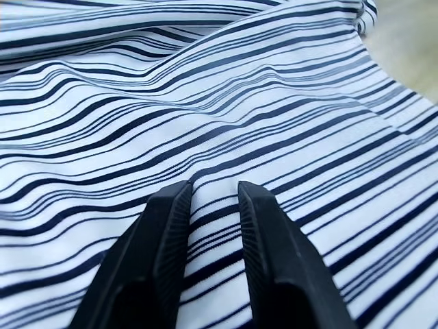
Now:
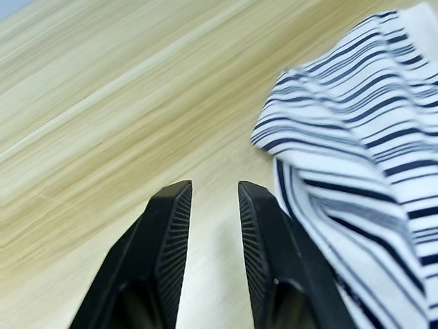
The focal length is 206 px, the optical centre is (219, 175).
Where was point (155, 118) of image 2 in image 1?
out of view
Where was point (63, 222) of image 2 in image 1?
out of view
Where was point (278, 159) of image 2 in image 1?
moved
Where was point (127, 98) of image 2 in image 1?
out of view
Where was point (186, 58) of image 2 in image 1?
out of view
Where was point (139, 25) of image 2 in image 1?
out of view
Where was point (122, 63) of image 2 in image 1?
out of view
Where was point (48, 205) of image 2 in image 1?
out of view
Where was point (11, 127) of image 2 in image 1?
out of view
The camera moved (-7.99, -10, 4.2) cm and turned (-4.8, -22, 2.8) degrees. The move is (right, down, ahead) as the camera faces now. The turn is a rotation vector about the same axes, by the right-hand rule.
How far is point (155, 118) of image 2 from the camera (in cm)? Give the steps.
Match in image 1: out of view, so can't triangulate
Depth by eye ≈ 17.6 cm
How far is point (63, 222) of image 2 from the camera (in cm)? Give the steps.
Match in image 1: out of view, so can't triangulate
Depth by eye ≈ 14.9 cm
